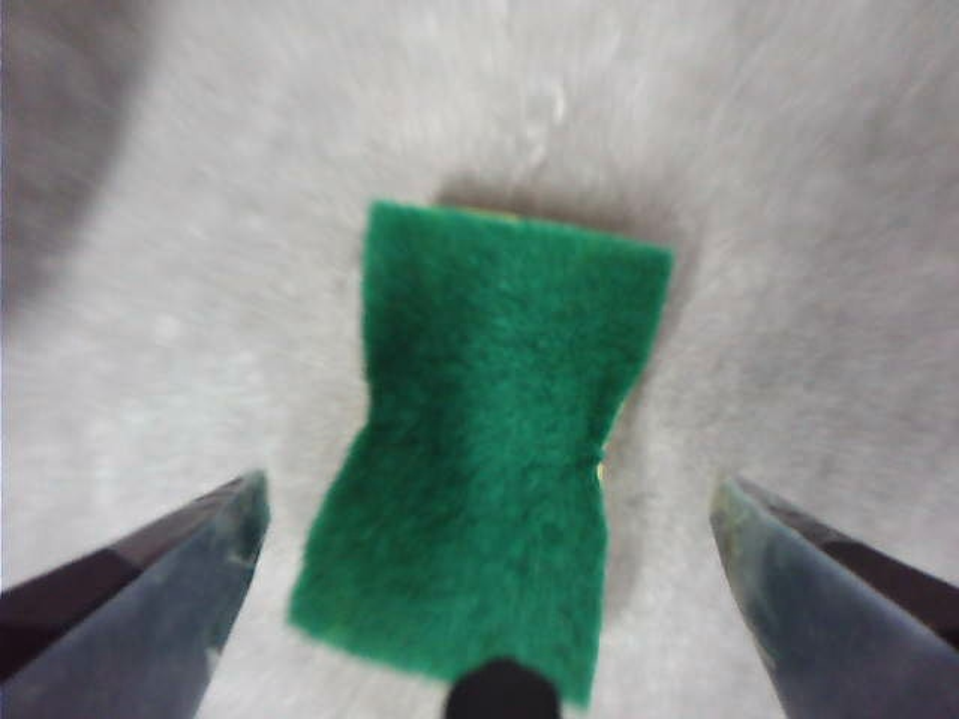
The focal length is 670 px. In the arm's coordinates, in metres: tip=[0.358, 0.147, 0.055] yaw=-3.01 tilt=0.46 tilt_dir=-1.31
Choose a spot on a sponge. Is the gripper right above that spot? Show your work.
Sponge: at (454, 557)
Spot straight below the gripper: (493, 483)
Error right in the picture ≈ -0.008 m
Error up in the picture ≈ -0.016 m
Picture right, in the arm's axes = (cos(yaw), sin(yaw)) = (cos(-3.01), sin(-3.01)) = (-0.991, -0.131)
Picture up, in the arm's axes = (-sin(yaw), cos(yaw)) = (0.131, -0.991)
Move = error right × picture right + error up × picture up = -0.008 × (-0.991, -0.131) + (-0.016) × (0.131, -0.991) = (0.006, 0.017) m
Target = tip + move = (0.358, 0.147) + (0.006, 0.017) = (0.364, 0.164) m
Distance to move = √(0.006² + 0.017²) = 0.018 m
Lined up (within 0.02 m)? 0.018 < 0.02, so yes
